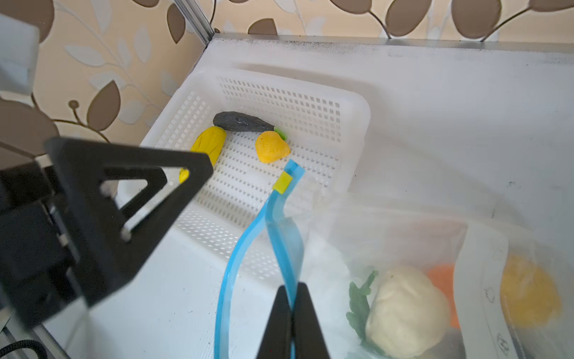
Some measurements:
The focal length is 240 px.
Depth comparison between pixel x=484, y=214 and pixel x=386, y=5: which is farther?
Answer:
That's pixel x=386, y=5.
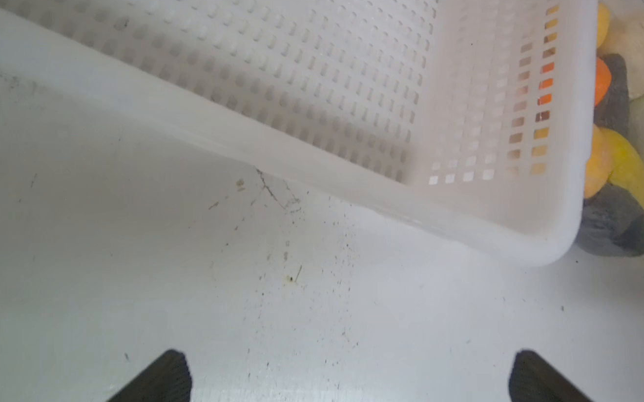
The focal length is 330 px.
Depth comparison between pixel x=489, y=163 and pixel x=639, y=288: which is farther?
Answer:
That's pixel x=639, y=288.
